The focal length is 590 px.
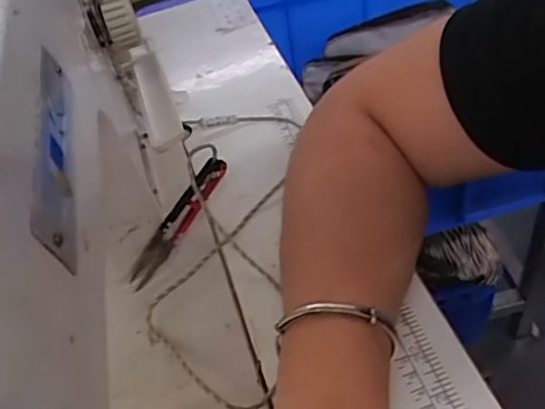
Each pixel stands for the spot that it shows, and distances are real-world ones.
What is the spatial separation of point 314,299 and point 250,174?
16.8 cm

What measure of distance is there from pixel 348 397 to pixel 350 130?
153 millimetres

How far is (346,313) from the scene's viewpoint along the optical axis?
0.297m

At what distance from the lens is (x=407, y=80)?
35.0 centimetres

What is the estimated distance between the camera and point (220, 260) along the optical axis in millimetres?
396

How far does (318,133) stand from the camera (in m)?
0.360

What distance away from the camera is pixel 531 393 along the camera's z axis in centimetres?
46.6

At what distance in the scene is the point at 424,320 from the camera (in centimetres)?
34.4

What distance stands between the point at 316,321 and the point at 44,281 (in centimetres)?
16.3

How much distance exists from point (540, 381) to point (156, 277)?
31.4 cm

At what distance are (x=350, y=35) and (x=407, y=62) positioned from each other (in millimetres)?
498

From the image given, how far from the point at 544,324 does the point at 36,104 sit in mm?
1056

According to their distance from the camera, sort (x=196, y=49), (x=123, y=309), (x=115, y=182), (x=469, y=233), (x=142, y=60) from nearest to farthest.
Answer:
(x=115, y=182)
(x=123, y=309)
(x=142, y=60)
(x=196, y=49)
(x=469, y=233)

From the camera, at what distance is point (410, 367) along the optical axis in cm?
32.9

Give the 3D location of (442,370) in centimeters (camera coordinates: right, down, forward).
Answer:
(9.4, 9.2, 32.8)

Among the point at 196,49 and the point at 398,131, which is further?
the point at 196,49

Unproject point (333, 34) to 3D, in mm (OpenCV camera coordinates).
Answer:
(87, -239, 833)

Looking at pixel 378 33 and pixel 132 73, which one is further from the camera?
pixel 378 33

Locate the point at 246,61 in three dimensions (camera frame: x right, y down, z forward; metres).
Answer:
(-0.028, -0.152, 0.626)

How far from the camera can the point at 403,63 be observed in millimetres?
356

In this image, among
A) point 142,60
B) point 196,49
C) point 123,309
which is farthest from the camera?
point 196,49

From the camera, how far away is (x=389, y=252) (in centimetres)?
31.9

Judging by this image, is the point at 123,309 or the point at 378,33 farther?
the point at 378,33
